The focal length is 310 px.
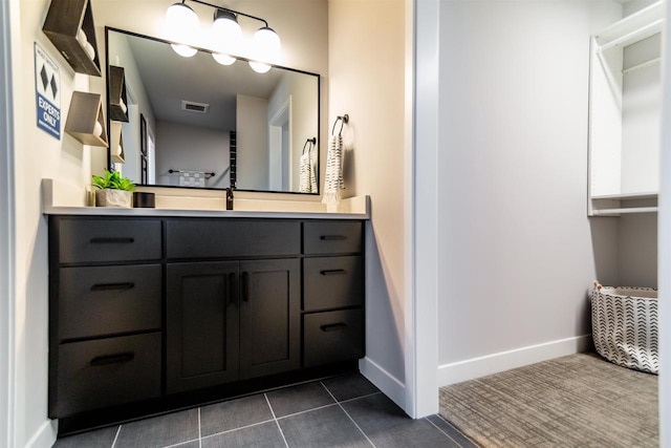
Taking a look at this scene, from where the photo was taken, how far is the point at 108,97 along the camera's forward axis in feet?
5.43

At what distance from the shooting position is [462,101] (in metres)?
1.64

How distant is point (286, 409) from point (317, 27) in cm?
239

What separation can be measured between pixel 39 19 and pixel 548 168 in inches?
100

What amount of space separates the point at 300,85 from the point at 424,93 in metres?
1.11

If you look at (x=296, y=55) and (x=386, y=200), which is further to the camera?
(x=296, y=55)

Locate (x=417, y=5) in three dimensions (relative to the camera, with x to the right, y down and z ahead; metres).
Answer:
(0.36, -0.94, 1.33)

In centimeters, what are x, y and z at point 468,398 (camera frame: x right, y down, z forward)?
(65, 85, 150)

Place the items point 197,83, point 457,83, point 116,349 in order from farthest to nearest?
point 197,83, point 457,83, point 116,349

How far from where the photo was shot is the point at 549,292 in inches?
76.4

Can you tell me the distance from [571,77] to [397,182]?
1.55 m

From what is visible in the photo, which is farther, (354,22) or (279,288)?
(354,22)

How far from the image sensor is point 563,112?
6.46 ft

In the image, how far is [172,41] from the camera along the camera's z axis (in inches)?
71.7

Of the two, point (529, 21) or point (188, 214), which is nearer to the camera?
point (188, 214)

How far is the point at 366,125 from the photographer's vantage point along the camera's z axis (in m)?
1.74

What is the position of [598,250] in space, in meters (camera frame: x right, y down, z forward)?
(1.82, 0.18, 2.13)

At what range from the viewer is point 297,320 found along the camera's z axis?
1563 millimetres

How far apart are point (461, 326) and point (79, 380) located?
1.74m

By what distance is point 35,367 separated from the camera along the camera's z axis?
1065 millimetres

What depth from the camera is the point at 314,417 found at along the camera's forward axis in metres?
1.35

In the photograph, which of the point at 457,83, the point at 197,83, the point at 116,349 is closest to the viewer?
the point at 116,349

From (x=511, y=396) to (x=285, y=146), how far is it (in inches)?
76.5
